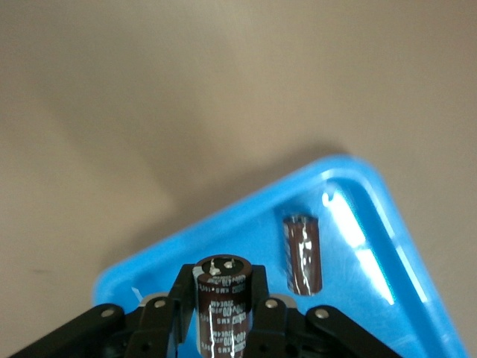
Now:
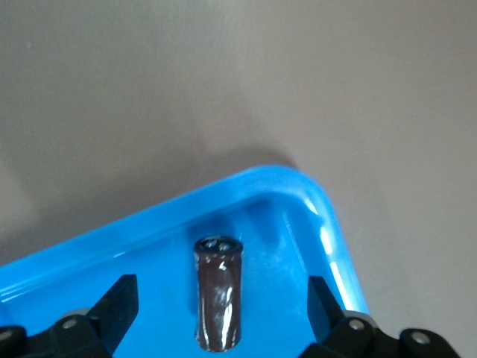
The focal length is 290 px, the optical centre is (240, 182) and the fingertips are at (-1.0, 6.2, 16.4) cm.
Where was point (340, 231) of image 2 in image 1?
[391, 201]
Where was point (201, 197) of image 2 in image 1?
[283, 185]
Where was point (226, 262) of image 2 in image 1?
[307, 231]
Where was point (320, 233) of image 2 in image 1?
[376, 203]
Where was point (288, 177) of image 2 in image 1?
[347, 163]
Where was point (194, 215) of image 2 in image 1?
[279, 199]
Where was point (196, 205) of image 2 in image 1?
[280, 191]
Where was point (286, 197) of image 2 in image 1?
[347, 179]
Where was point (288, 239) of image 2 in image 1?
[351, 211]
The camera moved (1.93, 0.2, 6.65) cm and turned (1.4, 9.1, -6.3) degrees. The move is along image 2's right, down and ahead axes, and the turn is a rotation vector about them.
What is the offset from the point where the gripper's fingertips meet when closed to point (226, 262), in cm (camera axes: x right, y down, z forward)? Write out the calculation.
Match in image 1: (307, 231)
Lens distortion: small
Corrected for the turn = (307, 231) rotated by (-1.4, -9.1, 6.3) degrees = (254, 242)
Parallax in x = 254 - 226 = 28 px
Pixels from centre = 254 - 240 = 14 px
Depth = (focal length · move right - pixels from centre · move ahead) / parallax = (290 · 1.93 - 14 · 6.65) / 28 = (559.7 - 93.1) / 28 = 466.6 / 28 = 16.7 cm
Right of the camera = (x - centre x) · depth / focal length = (226 - 240) · 16.7 / 290 = -0.8 cm
Down from the camera = (y - centre y) · depth / focal length = (262 - 182) · 16.7 / 290 = 4.6 cm
From the fingertips = (right, down, depth) - fingertips = (-0.8, 4.6, 16.7) - (-1.0, 6.2, 16.4) = (0.2, -1.6, 0.3) cm
Between the fingers? maybe
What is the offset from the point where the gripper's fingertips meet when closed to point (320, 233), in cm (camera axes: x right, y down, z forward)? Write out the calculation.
Match in image 1: (376, 203)
Lens distortion: small, but the parallax is too slight for a reliable depth
Estimated depth ≈ 15.5 cm
Right of the camera = (x - centre x) · depth / focal length = (320 - 240) · 15.5 / 290 = 4.3 cm
Down from the camera = (y - centre y) · depth / focal length = (233 - 182) · 15.5 / 290 = 2.7 cm
From the fingertips = (right, down, depth) - fingertips = (4.3, 2.7, 15.5) - (-1.0, 6.2, 16.4) = (5.3, -3.5, -0.9) cm
Between the fingers? no
